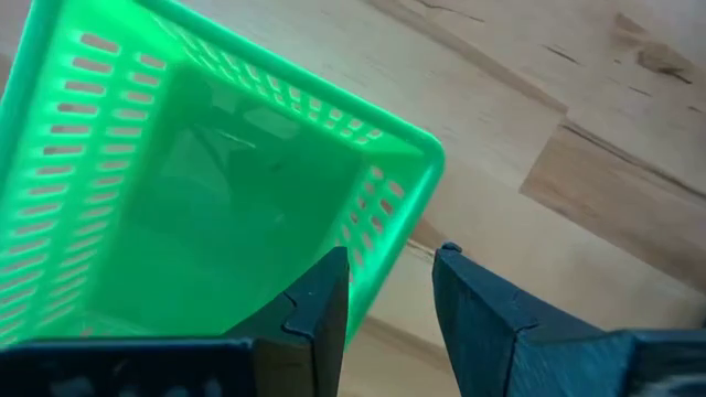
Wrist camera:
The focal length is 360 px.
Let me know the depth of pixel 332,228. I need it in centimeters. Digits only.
16.4

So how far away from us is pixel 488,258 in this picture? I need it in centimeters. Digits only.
17.5

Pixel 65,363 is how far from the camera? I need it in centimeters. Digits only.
3.4

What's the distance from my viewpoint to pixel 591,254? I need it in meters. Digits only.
0.179

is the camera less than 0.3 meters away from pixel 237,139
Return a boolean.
true

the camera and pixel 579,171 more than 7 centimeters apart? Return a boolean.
true

